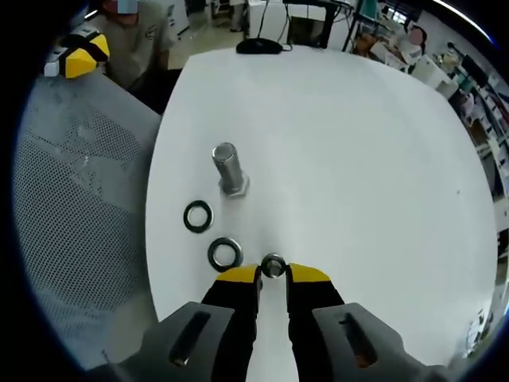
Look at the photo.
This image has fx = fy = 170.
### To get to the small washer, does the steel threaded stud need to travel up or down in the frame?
down

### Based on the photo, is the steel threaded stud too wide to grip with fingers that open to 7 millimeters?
yes

